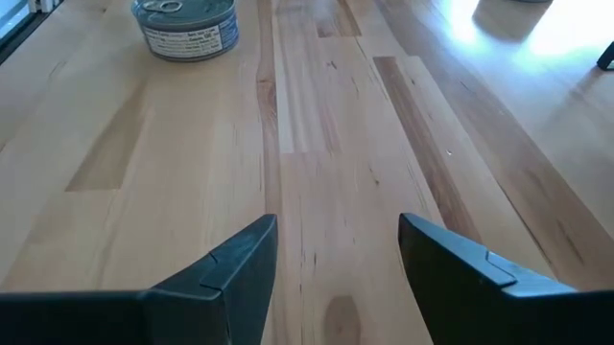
To line up with the silver-lidded tuna tin @ (188,27), the gripper should sidestep left.
Seen from the camera, the offset of the lid @ (167,13) from the silver-lidded tuna tin @ (188,27) is 2.1 cm to the left, 1.5 cm up and 0.9 cm forward.
